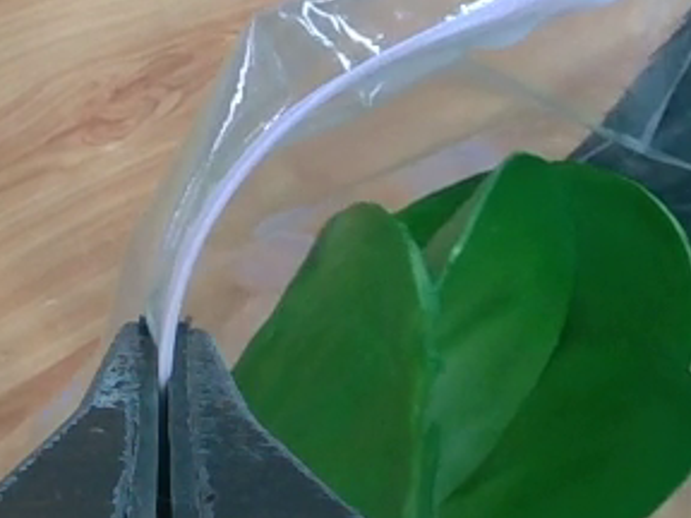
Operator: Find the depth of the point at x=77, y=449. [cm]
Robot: 9.5
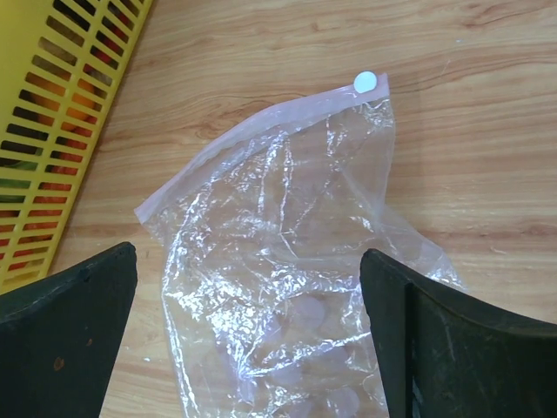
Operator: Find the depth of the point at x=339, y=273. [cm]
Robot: 31.3
